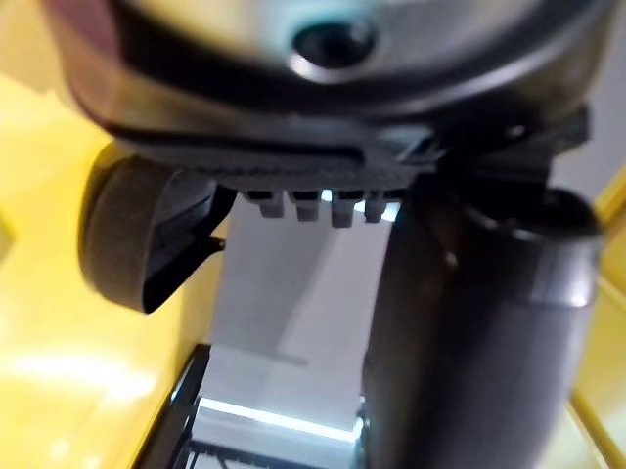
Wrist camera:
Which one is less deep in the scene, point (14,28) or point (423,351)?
Point (423,351)
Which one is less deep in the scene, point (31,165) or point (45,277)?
Point (31,165)
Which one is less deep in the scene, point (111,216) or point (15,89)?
Point (15,89)
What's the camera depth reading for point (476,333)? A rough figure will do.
5 centimeters
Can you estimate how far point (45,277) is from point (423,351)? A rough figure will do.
21 centimeters
